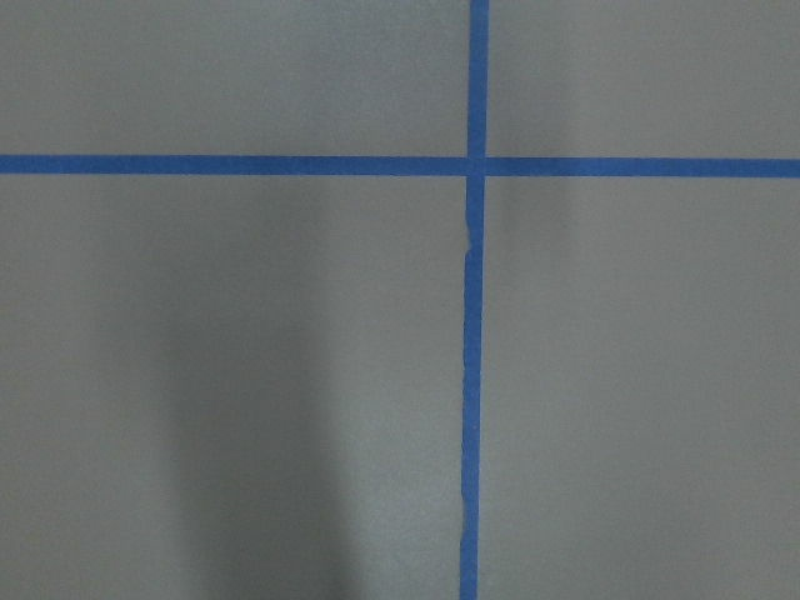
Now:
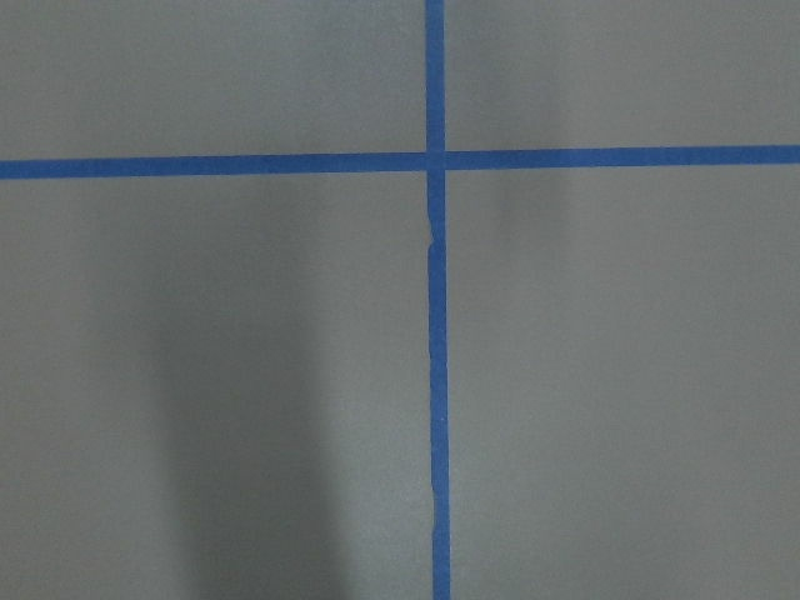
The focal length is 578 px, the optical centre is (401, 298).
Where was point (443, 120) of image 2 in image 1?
[484, 125]
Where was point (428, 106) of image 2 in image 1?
[469, 111]
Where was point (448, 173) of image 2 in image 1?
[488, 179]
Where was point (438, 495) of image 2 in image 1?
[467, 503]
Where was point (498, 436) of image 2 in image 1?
[529, 445]
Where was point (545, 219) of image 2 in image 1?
[584, 228]
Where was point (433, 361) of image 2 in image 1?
[466, 368]
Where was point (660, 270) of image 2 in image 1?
[698, 282]
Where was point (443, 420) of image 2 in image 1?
[474, 428]
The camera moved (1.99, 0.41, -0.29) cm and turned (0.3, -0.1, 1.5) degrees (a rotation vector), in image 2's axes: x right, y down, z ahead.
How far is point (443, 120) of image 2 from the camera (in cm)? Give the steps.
In image 1: (484, 125)
Lens distortion: small
With the camera's turn undone = (484, 125) rotated by (-0.3, 0.1, -1.5) degrees = (480, 126)
Disparity in x = 480 - 443 = 37 px
Pixels from centre = 480 - 401 = 79 px
Depth = (focal length * move right - pixels from centre * move ahead) / disparity = (578 * 1.99 - 79 * (-0.29)) / 37 = (1150.22 - (-22.91)) / 37 = 1173.13 / 37 = 31.7 cm
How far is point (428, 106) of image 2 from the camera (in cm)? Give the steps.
In image 1: (469, 111)
Lens distortion: small
With the camera's turn undone = (469, 111) rotated by (-0.3, 0.1, -1.5) degrees = (465, 113)
Disparity in x = 465 - 428 = 37 px
Pixels from centre = 465 - 401 = 64 px
Depth = (focal length * move right - pixels from centre * move ahead) / disparity = (578 * 1.99 - 64 * (-0.29)) / 37 = (1150.22 - (-18.56)) / 37 = 1168.78 / 37 = 31.6 cm
